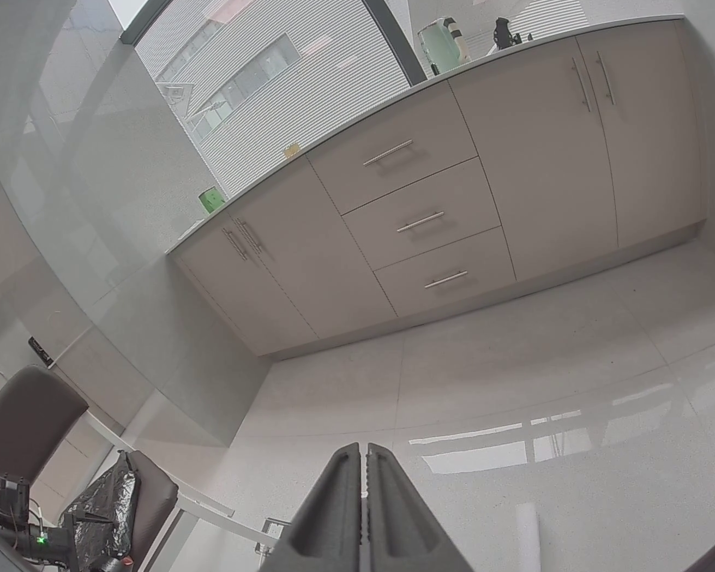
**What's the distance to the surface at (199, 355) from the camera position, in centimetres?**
110.4 centimetres

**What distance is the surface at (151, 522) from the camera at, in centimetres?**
32.2 centimetres

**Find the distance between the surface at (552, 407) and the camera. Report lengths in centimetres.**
59.7 centimetres

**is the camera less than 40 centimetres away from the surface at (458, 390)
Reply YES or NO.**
NO

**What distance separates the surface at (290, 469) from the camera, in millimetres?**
842 millimetres

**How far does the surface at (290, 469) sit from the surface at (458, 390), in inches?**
24.5 inches

